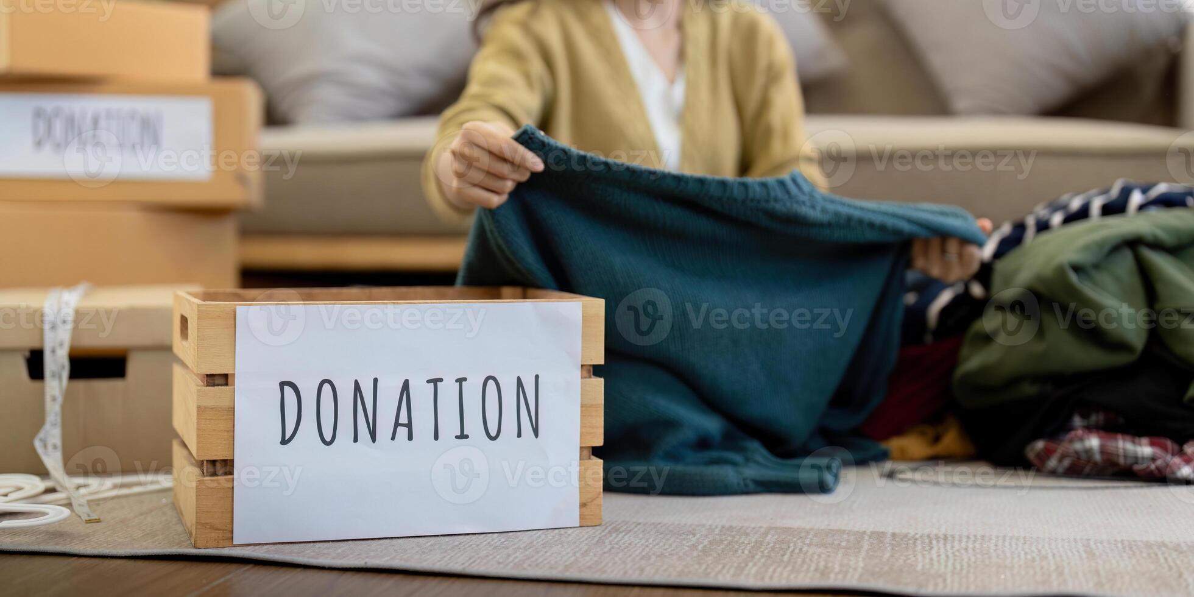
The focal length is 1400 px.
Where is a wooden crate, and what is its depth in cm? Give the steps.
Pixel: (220, 384)
Edge pixels: (173, 405), (603, 358)
Apparent size = √((603 − 173)² + (405 − 358)²) = 433 px
Physical size ≈ 34.9 cm
Depth = focal length × physical size / apparent size = 1400 × 34.9 / 433 = 112.8 cm
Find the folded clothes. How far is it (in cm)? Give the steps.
Pixel: (710, 309)
Edge pixels: (480, 212), (885, 385)
Apparent size = √((885 − 480)² + (385 − 212)²) = 440 px
Physical size ≈ 43.3 cm
Depth = focal length × physical size / apparent size = 1400 × 43.3 / 440 = 137.8 cm
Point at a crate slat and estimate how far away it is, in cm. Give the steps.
Pixel: (220, 315)
Edge pixels: (177, 323), (603, 304)
Apparent size = √((603 − 177)² + (323 − 304)²) = 426 px
Physical size ≈ 36.5 cm
Depth = focal length × physical size / apparent size = 1400 × 36.5 / 426 = 120.0 cm
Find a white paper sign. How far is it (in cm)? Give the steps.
Pixel: (424, 429)
Edge pixels: (236, 431), (579, 407)
Apparent size = √((579 − 236)² + (431 − 407)²) = 344 px
Physical size ≈ 28.5 cm
Depth = focal length × physical size / apparent size = 1400 × 28.5 / 344 = 116.0 cm
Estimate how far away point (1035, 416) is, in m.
1.444
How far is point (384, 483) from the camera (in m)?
1.157
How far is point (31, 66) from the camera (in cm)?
167.5
